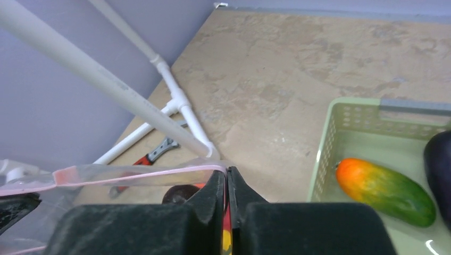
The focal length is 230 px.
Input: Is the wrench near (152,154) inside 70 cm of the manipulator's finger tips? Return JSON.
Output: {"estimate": true}
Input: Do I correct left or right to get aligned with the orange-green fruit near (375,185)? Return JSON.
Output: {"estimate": "right"}
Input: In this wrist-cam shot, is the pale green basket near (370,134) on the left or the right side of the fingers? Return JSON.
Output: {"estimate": "right"}
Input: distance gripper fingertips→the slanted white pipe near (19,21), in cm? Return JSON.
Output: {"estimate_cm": 21.1}
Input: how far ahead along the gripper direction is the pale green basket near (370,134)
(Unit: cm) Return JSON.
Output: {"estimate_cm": 17.4}
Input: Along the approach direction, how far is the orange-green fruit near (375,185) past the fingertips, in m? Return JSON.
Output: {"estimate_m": 0.069}
